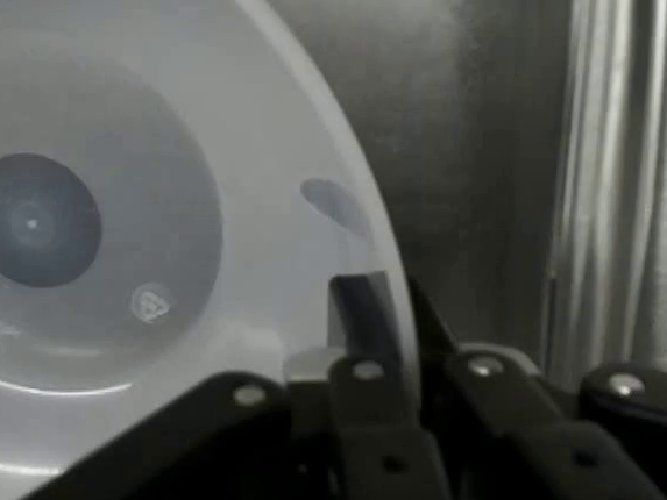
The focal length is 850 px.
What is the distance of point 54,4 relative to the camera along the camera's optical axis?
0.652 feet

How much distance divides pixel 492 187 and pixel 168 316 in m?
0.173

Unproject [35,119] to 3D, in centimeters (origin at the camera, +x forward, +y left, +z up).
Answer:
(21.8, 7.9, 3.5)

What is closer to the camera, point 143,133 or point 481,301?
point 143,133

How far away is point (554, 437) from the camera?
4.10 inches

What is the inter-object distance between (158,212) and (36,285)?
0.044 meters

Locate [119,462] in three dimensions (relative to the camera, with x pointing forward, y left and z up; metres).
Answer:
(0.103, 0.026, -0.026)

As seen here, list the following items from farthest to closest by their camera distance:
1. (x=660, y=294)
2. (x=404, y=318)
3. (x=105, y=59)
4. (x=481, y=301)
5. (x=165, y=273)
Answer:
(x=481, y=301), (x=660, y=294), (x=165, y=273), (x=105, y=59), (x=404, y=318)

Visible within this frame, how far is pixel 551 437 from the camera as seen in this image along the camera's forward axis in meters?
0.104

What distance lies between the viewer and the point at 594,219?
29.2cm

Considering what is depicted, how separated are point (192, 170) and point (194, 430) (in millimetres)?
124

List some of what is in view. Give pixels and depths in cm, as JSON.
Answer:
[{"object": "bowl", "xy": [42, 100], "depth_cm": 21.6}]

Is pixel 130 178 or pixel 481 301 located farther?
pixel 481 301

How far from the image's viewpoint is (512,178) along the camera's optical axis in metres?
0.355

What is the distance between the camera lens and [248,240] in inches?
8.84

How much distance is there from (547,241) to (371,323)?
0.179 m

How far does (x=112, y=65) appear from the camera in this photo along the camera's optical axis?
21.1 centimetres

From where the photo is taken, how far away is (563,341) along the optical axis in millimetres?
307
